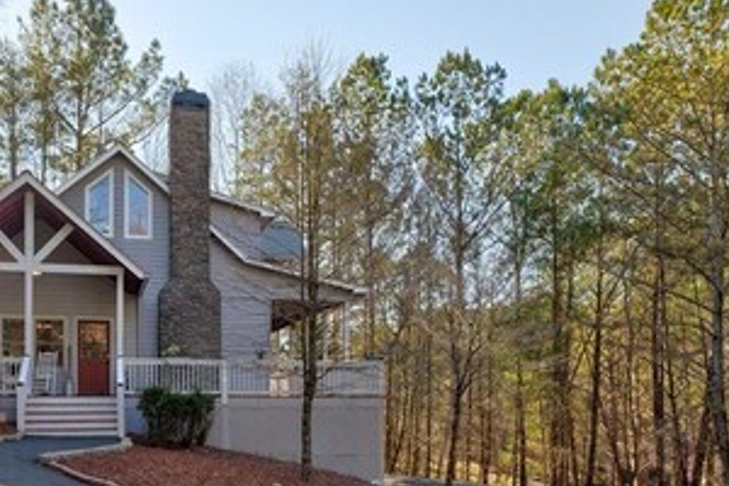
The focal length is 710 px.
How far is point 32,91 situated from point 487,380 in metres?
20.0

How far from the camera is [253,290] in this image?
1671 cm

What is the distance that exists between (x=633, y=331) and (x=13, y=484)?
2286 cm

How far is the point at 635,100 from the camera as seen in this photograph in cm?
2074

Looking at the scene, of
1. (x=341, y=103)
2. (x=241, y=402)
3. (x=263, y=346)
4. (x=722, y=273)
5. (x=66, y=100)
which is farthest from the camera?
(x=66, y=100)

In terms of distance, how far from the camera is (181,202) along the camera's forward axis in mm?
16199

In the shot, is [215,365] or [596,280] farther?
[596,280]

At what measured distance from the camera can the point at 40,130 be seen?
24526 mm

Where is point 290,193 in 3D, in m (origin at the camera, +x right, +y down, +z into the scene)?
(-1.26, -0.77, 11.54)

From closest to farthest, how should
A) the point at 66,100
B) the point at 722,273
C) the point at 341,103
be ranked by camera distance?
1. the point at 341,103
2. the point at 722,273
3. the point at 66,100

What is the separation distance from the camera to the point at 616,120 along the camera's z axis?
847 inches

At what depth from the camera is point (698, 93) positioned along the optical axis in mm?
19972

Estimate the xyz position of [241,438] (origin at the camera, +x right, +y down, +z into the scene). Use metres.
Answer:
(-2.52, 4.01, 13.90)

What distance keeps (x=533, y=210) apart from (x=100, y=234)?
15.5 meters

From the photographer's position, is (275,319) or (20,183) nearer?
(20,183)

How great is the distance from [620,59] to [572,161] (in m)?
3.32

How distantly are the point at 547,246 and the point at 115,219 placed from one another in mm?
15939

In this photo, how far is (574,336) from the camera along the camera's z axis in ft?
90.2

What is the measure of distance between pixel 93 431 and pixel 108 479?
4.29 meters

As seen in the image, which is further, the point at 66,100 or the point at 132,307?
the point at 66,100

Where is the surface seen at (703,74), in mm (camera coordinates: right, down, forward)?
(8036, -3975, 19909)

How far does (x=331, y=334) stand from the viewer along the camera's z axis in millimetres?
16632

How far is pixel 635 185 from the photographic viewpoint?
21615 millimetres
